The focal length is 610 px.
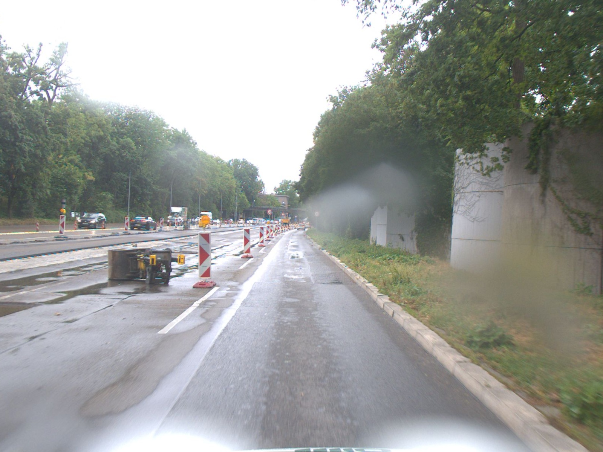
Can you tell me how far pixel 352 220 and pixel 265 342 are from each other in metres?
42.9

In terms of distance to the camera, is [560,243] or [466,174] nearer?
[560,243]

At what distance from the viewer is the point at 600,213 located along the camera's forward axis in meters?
14.1

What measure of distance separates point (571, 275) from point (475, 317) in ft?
23.9

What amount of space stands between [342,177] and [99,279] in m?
32.9

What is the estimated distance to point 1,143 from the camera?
46232mm

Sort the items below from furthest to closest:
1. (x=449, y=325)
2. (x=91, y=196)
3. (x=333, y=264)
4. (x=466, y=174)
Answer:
(x=91, y=196) → (x=333, y=264) → (x=466, y=174) → (x=449, y=325)

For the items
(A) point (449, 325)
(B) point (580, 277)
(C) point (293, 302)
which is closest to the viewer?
(A) point (449, 325)

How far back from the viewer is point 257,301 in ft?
39.5

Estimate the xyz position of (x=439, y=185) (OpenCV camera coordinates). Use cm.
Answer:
(634, -179, 2791)

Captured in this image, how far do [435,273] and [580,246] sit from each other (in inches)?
154

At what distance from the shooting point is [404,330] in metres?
8.99

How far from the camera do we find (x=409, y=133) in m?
27.8

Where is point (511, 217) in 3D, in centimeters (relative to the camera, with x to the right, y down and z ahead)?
(568, -23, 1633)

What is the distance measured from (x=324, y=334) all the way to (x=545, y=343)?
291cm

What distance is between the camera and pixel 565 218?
48.0 ft

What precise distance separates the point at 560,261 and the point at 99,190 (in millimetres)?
73592

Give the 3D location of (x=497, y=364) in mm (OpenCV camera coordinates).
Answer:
(2050, 1383, 6343)

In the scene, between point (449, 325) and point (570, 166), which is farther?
point (570, 166)

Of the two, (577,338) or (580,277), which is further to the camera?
(580,277)

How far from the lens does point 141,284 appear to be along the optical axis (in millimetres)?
14321

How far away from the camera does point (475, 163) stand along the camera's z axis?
66.1 feet

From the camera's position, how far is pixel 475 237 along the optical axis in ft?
65.7
